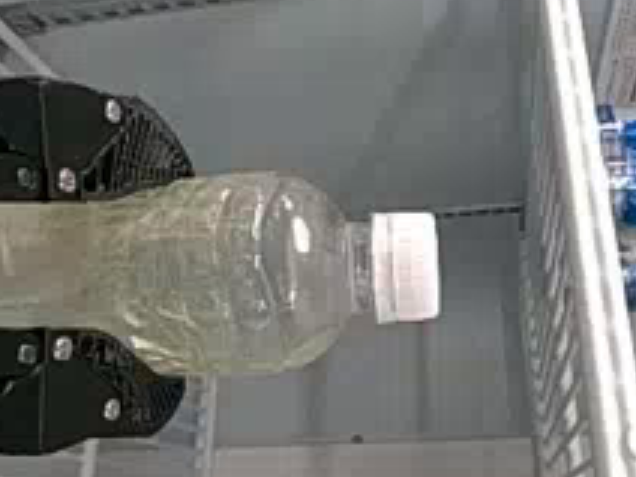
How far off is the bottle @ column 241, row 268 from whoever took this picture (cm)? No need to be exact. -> Around 14 cm.
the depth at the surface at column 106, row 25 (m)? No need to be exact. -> 0.37 m or so.
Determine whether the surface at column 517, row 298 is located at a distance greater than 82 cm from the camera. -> no
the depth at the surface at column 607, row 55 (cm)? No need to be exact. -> Roughly 37 cm from the viewpoint.
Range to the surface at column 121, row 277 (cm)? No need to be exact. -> Its depth is about 15 cm.
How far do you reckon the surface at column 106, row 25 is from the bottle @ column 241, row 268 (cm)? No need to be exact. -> ~28 cm
